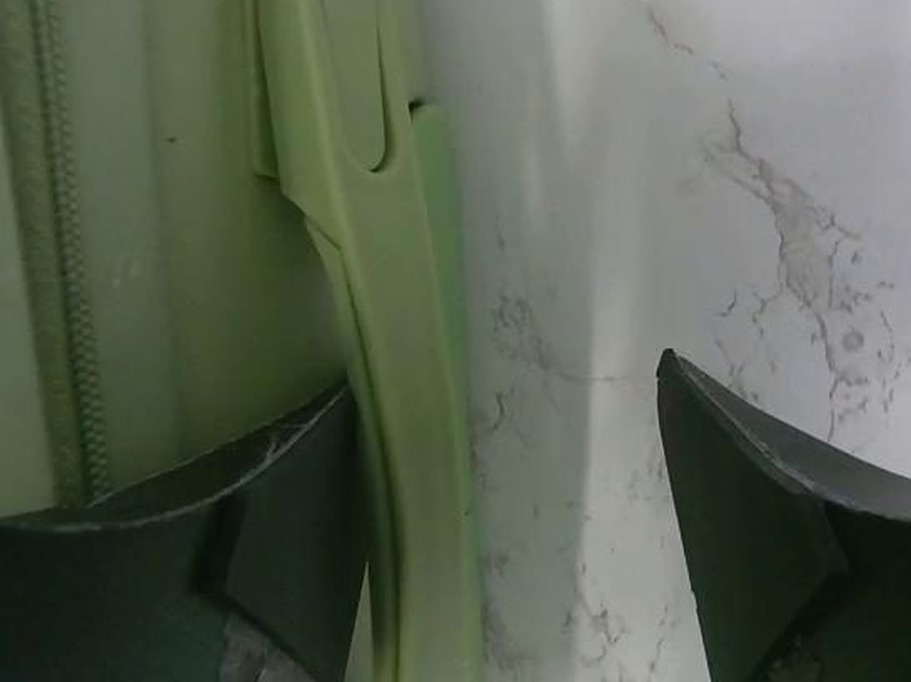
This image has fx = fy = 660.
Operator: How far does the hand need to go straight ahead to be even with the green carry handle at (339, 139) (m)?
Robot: 0.013
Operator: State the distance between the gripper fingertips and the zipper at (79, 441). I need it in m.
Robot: 0.085
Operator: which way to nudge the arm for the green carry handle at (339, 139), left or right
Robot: left
